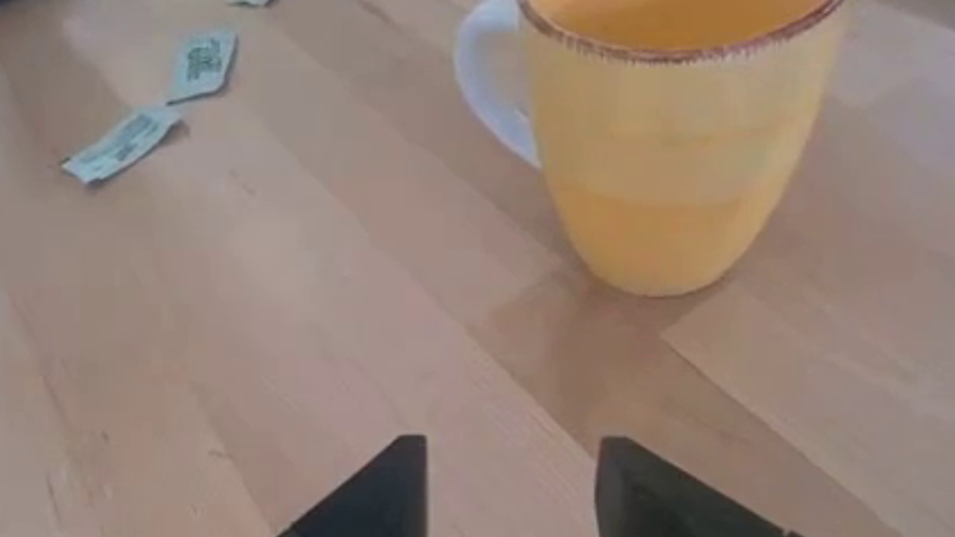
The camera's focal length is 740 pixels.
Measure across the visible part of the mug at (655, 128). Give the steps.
True span ≈ 10.6 cm
Endpoints: (488, 128), (810, 128)
Span in the image = 810 - 488 = 322 px
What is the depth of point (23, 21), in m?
0.487
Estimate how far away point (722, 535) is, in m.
0.074
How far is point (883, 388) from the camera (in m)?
0.225
